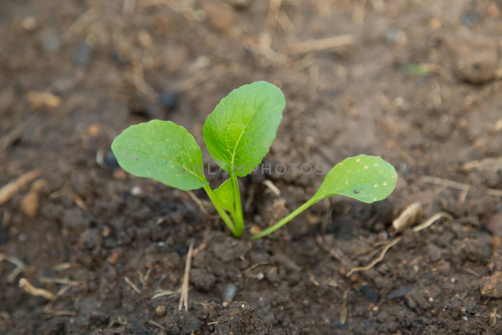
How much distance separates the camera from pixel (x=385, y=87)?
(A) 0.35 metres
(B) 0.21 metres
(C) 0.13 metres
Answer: B
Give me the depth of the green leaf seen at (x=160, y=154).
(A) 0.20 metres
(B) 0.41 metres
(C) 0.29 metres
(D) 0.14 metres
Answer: D
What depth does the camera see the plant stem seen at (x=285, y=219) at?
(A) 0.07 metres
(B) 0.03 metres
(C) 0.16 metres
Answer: C
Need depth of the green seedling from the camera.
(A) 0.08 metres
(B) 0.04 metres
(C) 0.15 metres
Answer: C
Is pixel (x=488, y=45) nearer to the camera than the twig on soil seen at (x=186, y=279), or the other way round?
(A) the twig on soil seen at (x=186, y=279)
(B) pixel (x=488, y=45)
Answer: A
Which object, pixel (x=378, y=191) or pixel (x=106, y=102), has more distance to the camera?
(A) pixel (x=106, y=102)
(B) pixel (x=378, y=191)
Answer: A
